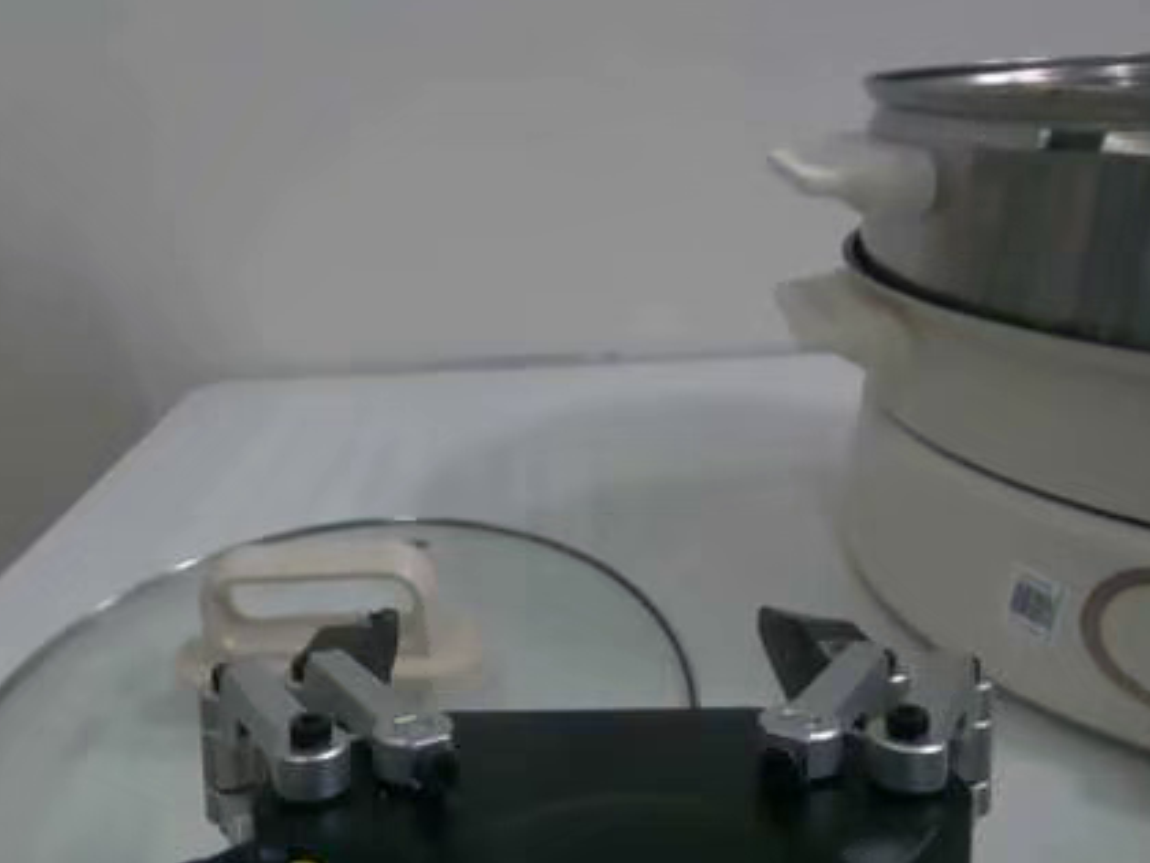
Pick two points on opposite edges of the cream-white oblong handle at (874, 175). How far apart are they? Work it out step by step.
Real size ≈ 5.2 cm
Edges: (784, 175), (935, 175)
Apparent size = 935 − 784 = 151 px
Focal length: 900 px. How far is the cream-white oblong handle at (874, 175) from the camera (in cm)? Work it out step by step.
Depth = focal length × real size ÷ apparent size = 900 × 5.2 ÷ 151 = 31.0 cm
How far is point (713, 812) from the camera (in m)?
0.141
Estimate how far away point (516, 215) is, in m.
0.681
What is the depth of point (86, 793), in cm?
32.0
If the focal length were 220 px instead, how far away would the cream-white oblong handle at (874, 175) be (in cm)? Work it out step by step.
Depth = focal length × real size ÷ apparent size = 220 × 5.2 ÷ 151 = 7.6 cm
